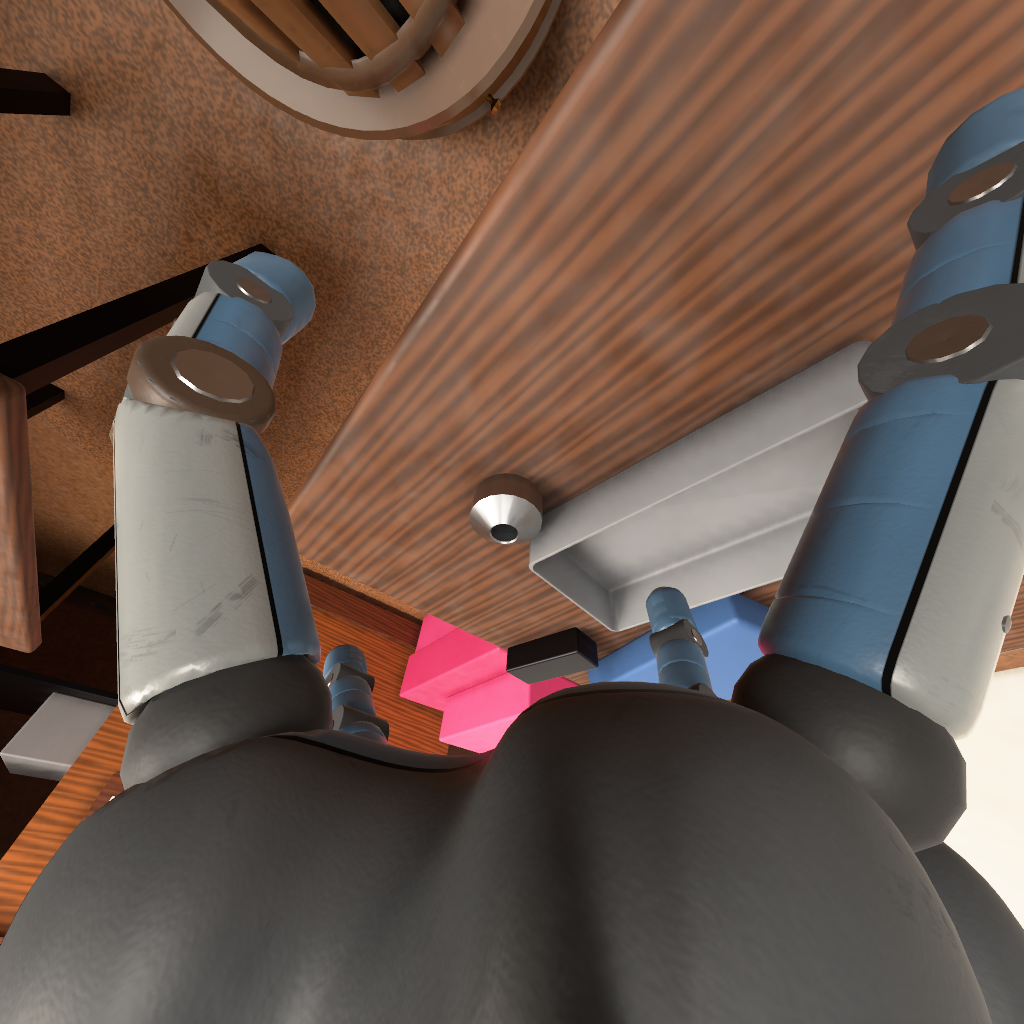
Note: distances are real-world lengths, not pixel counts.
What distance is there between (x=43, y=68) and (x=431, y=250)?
0.754 metres

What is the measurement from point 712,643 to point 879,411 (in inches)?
18.91

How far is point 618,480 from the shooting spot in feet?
1.133

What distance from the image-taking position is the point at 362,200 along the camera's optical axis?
0.833 m

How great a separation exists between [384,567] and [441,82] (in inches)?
25.67

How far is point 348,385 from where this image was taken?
1.143m

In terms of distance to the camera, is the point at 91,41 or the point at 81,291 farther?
the point at 81,291

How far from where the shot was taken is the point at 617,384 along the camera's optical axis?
297 mm

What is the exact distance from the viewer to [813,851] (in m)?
0.024

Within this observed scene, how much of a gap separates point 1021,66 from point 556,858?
1.179 feet

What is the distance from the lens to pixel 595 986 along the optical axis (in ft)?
0.069

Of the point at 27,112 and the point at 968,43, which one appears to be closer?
the point at 968,43

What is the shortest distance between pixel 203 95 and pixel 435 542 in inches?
40.04

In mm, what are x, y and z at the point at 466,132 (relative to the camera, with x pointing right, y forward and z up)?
(-89, 749, 740)

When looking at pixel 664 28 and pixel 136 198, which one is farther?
pixel 136 198

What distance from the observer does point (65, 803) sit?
105.3 cm

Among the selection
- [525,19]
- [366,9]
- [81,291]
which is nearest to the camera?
[366,9]

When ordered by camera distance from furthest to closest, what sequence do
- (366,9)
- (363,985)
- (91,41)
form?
(91,41), (366,9), (363,985)

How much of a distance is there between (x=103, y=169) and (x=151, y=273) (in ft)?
0.645

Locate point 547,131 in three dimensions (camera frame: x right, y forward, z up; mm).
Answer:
(19, 203, 201)

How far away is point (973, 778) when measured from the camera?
1975 mm

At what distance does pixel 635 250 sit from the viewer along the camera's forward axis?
0.773 ft

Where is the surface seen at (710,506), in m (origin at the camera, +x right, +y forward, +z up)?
(0.193, 0.373, 0.005)
